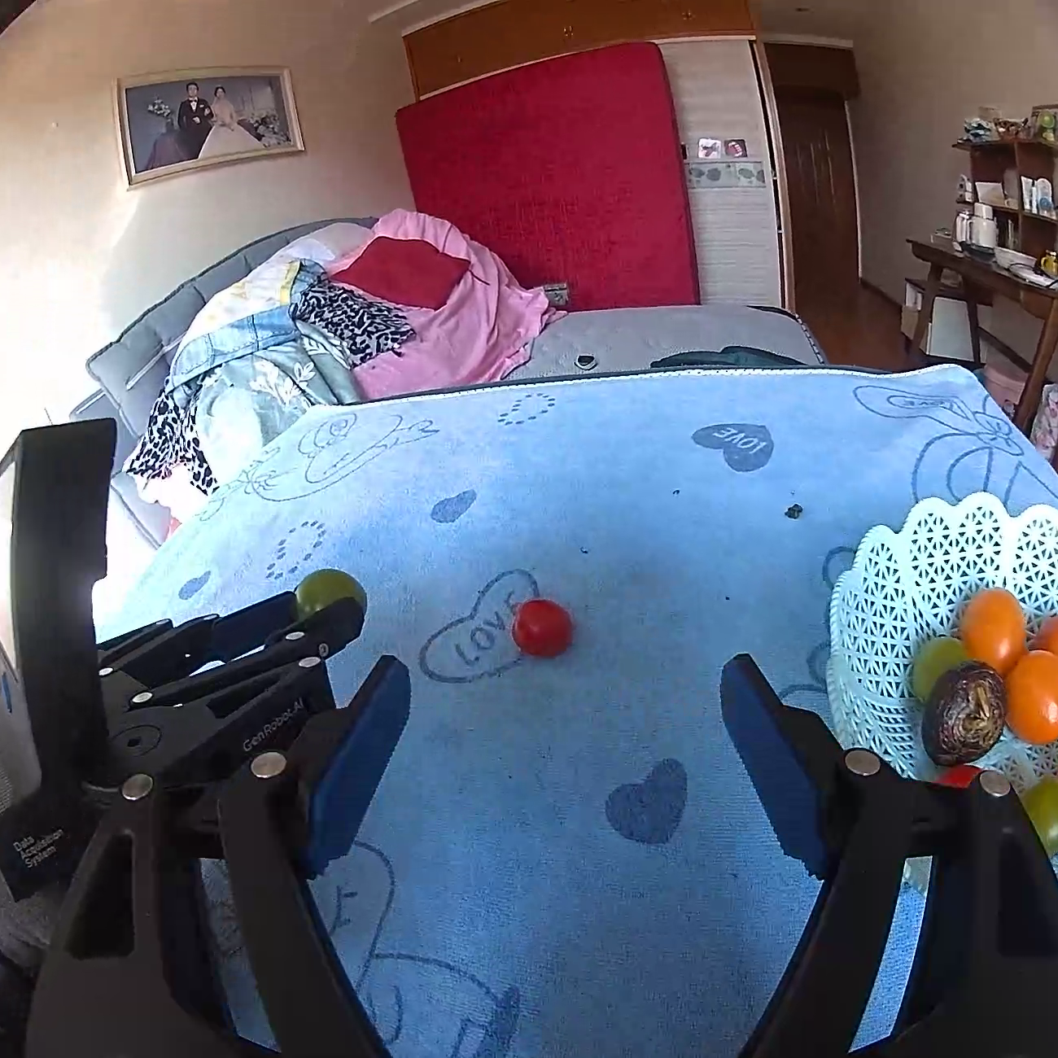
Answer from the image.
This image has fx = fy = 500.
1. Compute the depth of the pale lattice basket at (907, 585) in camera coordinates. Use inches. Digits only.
7.2
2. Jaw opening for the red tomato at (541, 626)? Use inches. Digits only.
1.1
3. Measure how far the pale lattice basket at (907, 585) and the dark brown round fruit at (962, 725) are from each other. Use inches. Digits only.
2.9
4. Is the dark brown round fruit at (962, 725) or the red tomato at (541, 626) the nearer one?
dark brown round fruit
